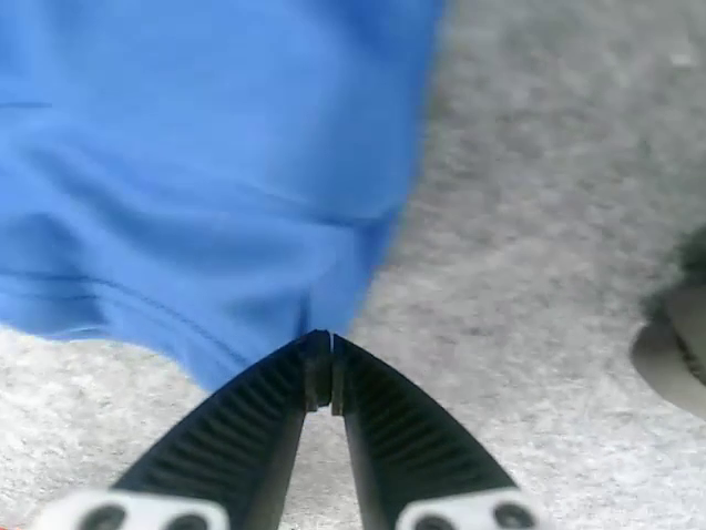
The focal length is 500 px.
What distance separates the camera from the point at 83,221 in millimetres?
128

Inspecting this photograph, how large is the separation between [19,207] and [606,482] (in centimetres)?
20.4

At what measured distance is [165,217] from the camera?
0.12 m

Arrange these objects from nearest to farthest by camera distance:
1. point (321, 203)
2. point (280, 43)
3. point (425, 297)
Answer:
point (280, 43) < point (321, 203) < point (425, 297)

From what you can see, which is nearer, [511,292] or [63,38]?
[63,38]

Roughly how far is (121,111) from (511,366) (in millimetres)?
121

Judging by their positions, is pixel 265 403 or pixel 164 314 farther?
pixel 164 314

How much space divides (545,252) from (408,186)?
0.04m

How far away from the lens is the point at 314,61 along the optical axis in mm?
92

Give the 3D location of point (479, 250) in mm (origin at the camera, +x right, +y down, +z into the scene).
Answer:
(31, -4, 122)

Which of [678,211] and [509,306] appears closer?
[678,211]

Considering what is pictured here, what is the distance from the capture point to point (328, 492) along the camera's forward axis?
217 mm

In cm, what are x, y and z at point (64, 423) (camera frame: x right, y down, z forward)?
(-12.4, 6.8, 21.8)

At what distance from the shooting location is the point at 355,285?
0.424 feet

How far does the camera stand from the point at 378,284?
0.443ft

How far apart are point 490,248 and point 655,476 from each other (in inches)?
4.53

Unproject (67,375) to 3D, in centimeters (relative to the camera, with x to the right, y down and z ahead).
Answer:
(-10.8, 4.2, 19.2)

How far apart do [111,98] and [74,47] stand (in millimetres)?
11

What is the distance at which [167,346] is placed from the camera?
0.503ft

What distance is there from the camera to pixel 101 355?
180 mm

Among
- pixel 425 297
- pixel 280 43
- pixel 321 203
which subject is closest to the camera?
pixel 280 43

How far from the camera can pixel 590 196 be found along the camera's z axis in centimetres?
10.8

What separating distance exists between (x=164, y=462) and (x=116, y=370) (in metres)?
0.11
